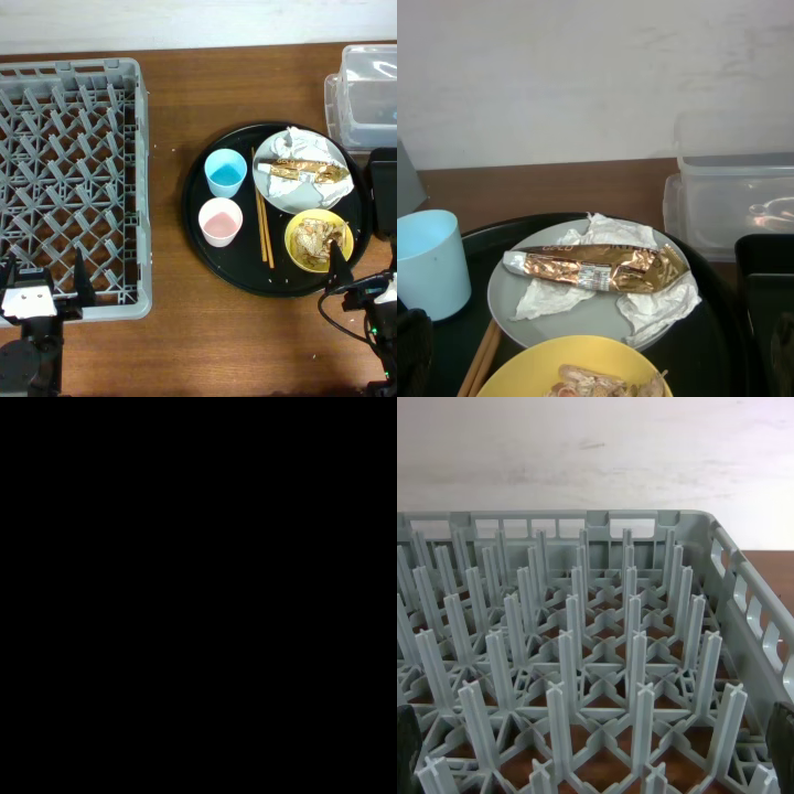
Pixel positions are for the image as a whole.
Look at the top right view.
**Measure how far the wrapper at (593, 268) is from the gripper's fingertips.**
23.3 centimeters.

